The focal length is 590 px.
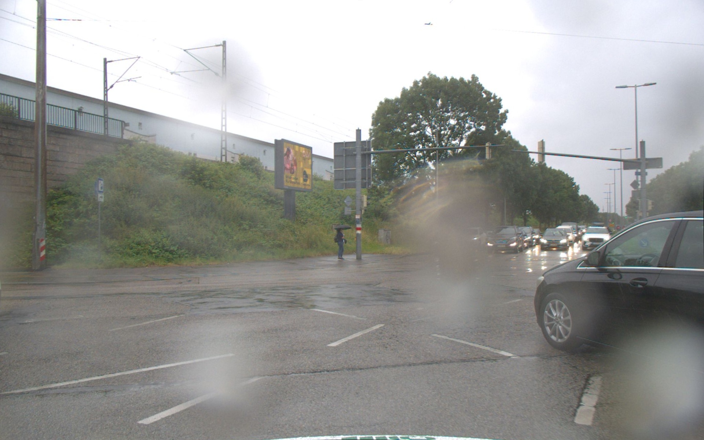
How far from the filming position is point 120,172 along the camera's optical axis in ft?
99.4

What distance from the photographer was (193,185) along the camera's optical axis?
3151cm

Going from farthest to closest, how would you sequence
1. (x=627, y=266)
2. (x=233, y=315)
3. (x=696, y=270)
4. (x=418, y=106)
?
1. (x=418, y=106)
2. (x=233, y=315)
3. (x=627, y=266)
4. (x=696, y=270)

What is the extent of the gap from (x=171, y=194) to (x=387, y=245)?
1789 cm

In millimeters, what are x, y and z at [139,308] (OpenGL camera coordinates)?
(-3981, -1598, -10800)

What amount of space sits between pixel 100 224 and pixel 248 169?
16583 mm

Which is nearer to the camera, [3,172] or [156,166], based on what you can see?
[3,172]

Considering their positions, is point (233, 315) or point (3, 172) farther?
point (3, 172)

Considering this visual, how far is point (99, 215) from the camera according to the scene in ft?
88.0

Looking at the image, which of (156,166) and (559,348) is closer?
(559,348)

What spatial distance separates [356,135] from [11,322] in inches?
948

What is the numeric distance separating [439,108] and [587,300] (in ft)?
134

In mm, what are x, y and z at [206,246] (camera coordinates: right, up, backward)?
(-6951, -1320, -27251)

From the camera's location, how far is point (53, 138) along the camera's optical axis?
29.1 metres

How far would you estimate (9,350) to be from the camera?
729 cm

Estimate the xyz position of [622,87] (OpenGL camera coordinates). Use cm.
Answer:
(1711, 796, -3827)

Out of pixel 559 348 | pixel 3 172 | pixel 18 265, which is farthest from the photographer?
pixel 3 172

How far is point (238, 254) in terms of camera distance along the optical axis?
2798 centimetres

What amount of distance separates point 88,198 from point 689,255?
27.7m

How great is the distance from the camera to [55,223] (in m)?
26.9

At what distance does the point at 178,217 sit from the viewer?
1126 inches

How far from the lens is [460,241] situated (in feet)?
120

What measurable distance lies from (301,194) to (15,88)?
32253 mm
